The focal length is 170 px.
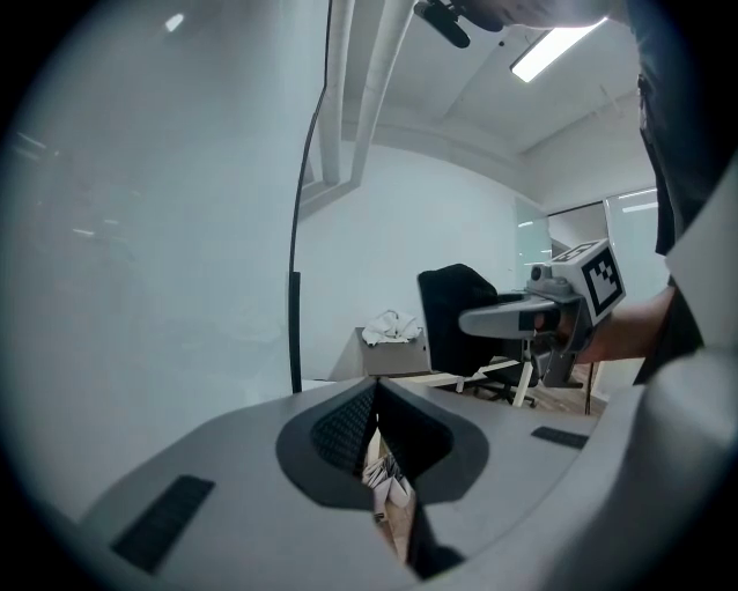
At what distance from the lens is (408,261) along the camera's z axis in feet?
4.982

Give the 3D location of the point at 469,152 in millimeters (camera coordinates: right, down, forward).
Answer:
(1162, -1679, 1517)

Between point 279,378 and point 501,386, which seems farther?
point 501,386

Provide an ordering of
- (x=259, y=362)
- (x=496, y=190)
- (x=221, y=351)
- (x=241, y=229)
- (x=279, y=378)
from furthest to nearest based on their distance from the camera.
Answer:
1. (x=496, y=190)
2. (x=279, y=378)
3. (x=259, y=362)
4. (x=241, y=229)
5. (x=221, y=351)

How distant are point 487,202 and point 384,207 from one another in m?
1.206

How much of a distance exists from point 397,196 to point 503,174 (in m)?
1.556

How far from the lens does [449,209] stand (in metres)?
1.534

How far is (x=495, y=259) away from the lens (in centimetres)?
162.4

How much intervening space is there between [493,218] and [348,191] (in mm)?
1573

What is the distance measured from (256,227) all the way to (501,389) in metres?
2.074

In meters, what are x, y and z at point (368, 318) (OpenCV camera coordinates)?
(-0.005, 0.201, 1.503)

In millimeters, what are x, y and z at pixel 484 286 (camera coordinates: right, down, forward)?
(120, -9, 162)

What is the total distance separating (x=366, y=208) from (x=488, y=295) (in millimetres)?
1508

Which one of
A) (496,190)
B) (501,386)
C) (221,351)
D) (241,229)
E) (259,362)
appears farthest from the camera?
(496,190)

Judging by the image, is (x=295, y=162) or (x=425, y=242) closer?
(x=295, y=162)

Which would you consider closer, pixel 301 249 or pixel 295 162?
pixel 295 162

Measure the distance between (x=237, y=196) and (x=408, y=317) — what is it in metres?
1.210

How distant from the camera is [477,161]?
1.536 m

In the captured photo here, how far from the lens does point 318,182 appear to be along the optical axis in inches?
54.61

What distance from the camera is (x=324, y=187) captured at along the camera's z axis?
4.583 feet

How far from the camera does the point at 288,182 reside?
0.885 ft

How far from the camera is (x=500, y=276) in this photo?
1.639m

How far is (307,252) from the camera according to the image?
141.2 cm
